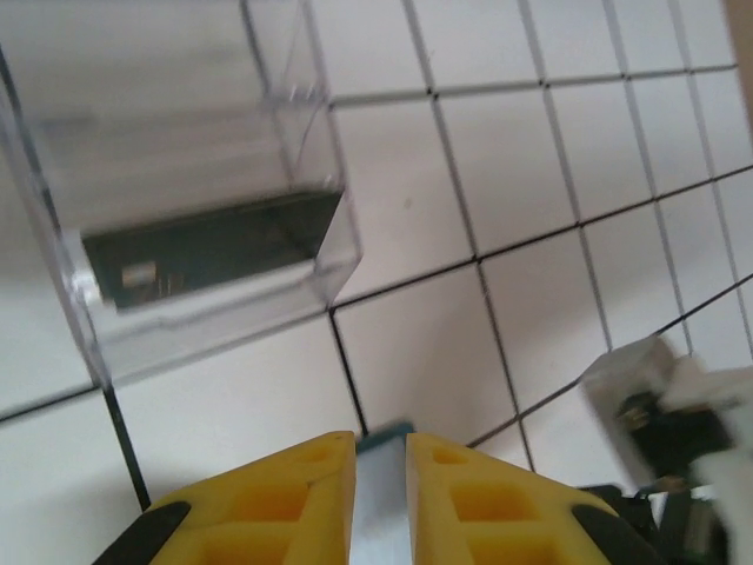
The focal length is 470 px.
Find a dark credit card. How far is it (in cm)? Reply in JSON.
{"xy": [213, 252], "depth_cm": 17.1}
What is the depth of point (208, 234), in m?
0.159
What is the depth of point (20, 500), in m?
0.165
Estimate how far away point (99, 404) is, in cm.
17.9
